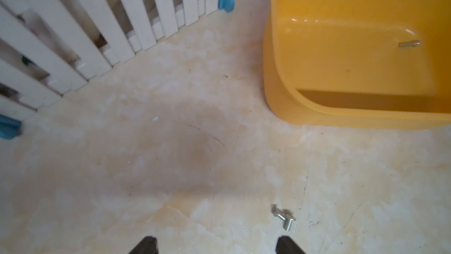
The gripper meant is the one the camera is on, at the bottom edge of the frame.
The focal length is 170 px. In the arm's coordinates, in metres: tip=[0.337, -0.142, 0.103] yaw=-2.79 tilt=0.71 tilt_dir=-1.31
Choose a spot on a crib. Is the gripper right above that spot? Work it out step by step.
Crib: at (10, 89)
Going straight down, the gripper lands at: (208, 220)
Offset right in the picture: about -0.194 m
Offset up in the picture: about 0.120 m
Picture right, in the arm's axes = (cos(yaw), sin(yaw)) = (cos(-2.79), sin(-2.79)) = (-0.939, -0.344)
Picture up, in the arm's axes = (-sin(yaw), cos(yaw)) = (0.344, -0.939)
Move = offset right * picture right + offset up * picture up = -0.194 * (-0.939, -0.344) + 0.120 * (0.344, -0.939) = (0.223, -0.046) m
Goal = tip + move = (0.337, -0.142) + (0.223, -0.046) = (0.560, -0.188) m
Distance to move = sqrt(0.223^2 + (-0.046)^2) = 0.228 m
Lined up (within 0.02 m)? 0.228 >= 0.02, so no
